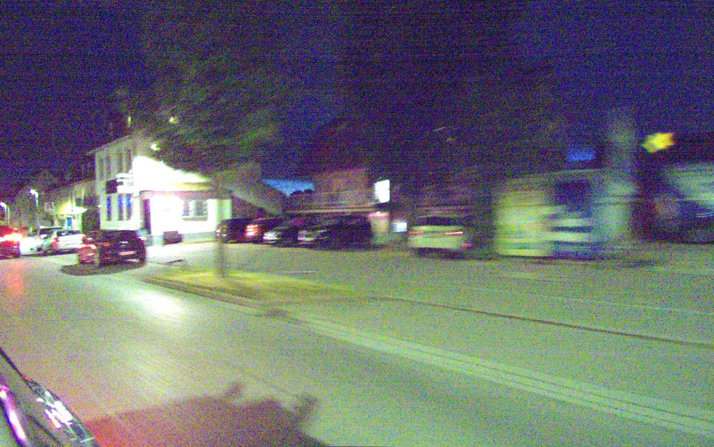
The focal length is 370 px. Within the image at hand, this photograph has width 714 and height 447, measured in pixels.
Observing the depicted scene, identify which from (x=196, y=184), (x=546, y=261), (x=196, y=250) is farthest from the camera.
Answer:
(x=196, y=184)

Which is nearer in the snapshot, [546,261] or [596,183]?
[596,183]

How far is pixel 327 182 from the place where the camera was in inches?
1157

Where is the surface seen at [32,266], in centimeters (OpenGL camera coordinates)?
(-1305, -176, -1518)

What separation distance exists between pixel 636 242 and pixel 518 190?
4175 mm

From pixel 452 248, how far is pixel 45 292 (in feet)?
36.1

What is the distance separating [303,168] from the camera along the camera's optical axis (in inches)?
1211

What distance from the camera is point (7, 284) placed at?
10.4m

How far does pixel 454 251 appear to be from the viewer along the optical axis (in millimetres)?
12424

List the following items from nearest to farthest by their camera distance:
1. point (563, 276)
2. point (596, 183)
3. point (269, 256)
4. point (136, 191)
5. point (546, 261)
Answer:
1. point (563, 276)
2. point (596, 183)
3. point (546, 261)
4. point (269, 256)
5. point (136, 191)

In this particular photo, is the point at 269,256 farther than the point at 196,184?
No

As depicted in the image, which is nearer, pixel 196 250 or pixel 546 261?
pixel 546 261

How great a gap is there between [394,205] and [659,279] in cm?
1825

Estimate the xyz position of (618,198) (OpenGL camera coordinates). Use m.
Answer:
(7.14, 0.61, -9.93)

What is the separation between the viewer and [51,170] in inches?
2901

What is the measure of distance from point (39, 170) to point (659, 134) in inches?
3855

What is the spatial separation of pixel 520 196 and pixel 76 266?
16.8 meters

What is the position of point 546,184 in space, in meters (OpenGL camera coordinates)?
(5.18, 0.98, -9.86)

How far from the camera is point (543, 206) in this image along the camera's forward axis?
9920mm

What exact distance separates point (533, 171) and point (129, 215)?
25019 mm

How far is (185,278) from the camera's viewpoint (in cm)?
965

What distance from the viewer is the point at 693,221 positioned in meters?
12.0

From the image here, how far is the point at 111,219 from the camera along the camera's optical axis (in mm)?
28117
